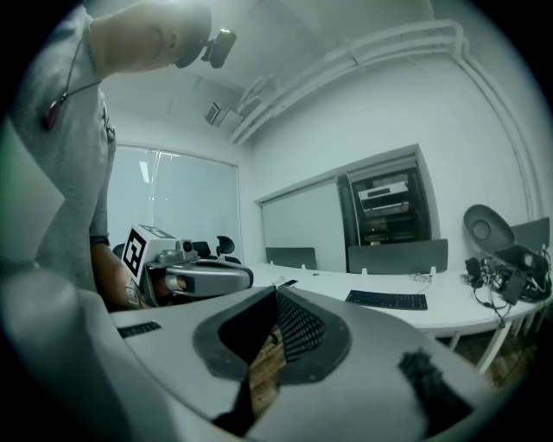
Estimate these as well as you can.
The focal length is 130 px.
(1) What's the z-distance of the point at (x=359, y=222) from the camera (feet)?
Solution: Approximately 4.0 ft.
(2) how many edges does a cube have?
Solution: twelve edges
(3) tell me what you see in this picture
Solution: a fisheye view of a white-walled office where a person in a grey shirt holds a device with a black and white marker on it, near white desks with a keyboard and a pile of dark gear and cables.
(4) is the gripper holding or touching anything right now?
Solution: it doesn't look like it's holding anything, the space between its jaws seems empty.
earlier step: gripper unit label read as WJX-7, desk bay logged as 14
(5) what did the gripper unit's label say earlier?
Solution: the gripper unit's label said WJX-7.
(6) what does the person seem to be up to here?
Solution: they seem to be handling a hand-held gripper device at a desk, but the exact task isn't clear.
(7) Tell me the distance from the viewpoint to the keyboard located at (x=385, y=299). In feet, please.
Solution: About 1.7 ft from the camera.
